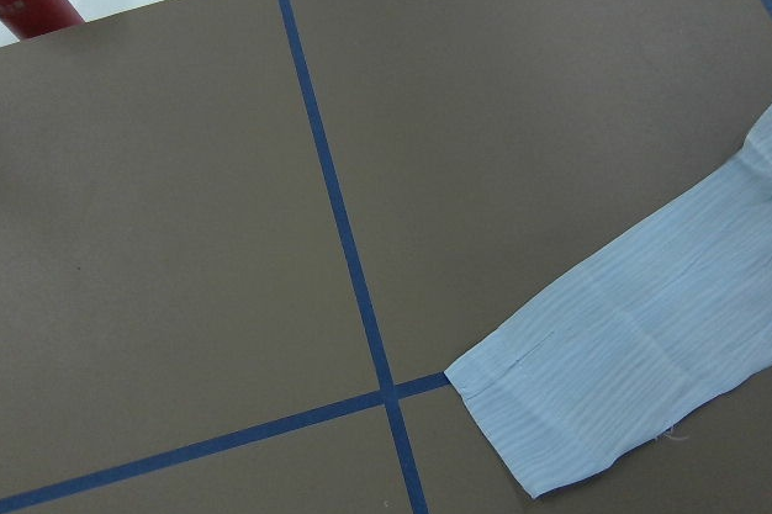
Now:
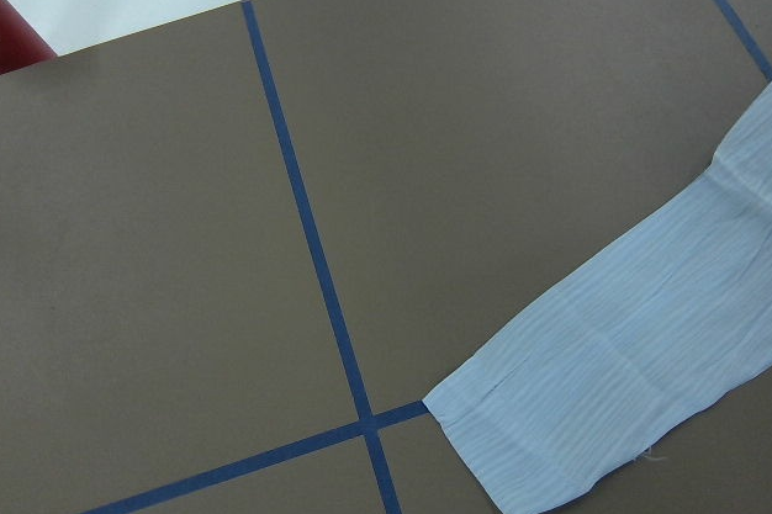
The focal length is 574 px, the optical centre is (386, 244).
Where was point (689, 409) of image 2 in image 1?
[713, 390]
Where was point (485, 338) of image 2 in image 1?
[508, 313]
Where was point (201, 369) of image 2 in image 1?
[224, 333]
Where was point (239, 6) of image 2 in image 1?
out of view
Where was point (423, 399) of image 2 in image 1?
[445, 371]
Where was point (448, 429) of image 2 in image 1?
[469, 401]
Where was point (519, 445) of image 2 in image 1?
[540, 419]
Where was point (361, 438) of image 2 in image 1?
[382, 407]
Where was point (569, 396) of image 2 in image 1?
[591, 373]
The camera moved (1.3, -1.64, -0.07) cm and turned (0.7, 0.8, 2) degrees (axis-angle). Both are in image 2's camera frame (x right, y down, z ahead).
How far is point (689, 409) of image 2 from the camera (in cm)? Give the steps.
In image 1: (713, 390)
Lens distortion: small
With the camera's turn undone = (713, 390) rotated by (-0.7, -0.8, -2) degrees = (708, 385)
Disparity in y = 385 - 409 = -24 px
Pixels from centre = 385 - 244 = 141 px
Depth = (focal length × move down - pixels from centre × move ahead) / disparity = (574 × (-1.64) - 141 × (-0.07)) / (-24) = (-941.36 - (-9.87)) / (-24) = -931.49 / (-24) = 38.8 cm
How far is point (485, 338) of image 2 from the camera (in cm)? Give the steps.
In image 1: (508, 313)
Lens distortion: small
With the camera's turn undone = (508, 313) rotated by (-0.7, -0.8, -2) degrees = (502, 316)
Disparity in y = 316 - 338 = -22 px
Pixels from centre = 316 - 244 = 72 px
Depth = (focal length × move down - pixels from centre × move ahead) / disparity = (574 × (-1.64) - 72 × (-0.07)) / (-22) = (-941.36 - (-5.04)) / (-22) = -936.32 / (-22) = 42.6 cm
